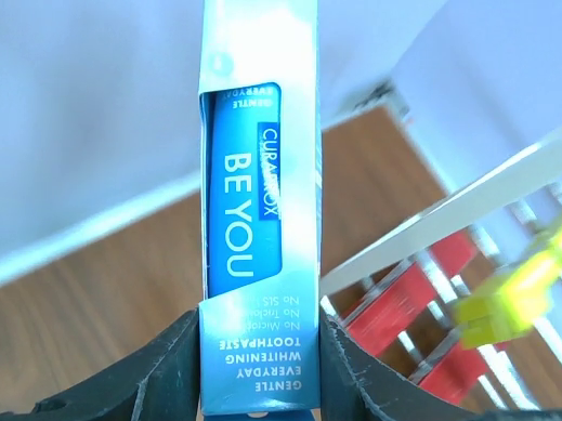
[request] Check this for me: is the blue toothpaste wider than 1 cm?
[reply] yes
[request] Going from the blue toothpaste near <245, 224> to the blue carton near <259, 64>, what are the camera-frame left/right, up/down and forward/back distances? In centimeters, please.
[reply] right by 0.4; up by 5.1; forward by 0.2
